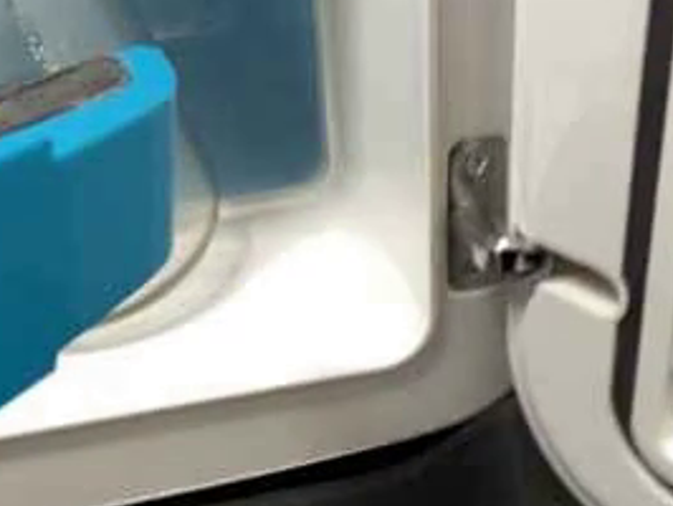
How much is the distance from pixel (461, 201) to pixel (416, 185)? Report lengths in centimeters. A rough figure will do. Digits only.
1
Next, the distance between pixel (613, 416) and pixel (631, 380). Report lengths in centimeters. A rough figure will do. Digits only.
1
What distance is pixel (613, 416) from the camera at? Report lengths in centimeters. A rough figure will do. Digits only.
21
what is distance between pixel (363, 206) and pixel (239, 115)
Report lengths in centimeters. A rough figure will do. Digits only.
6
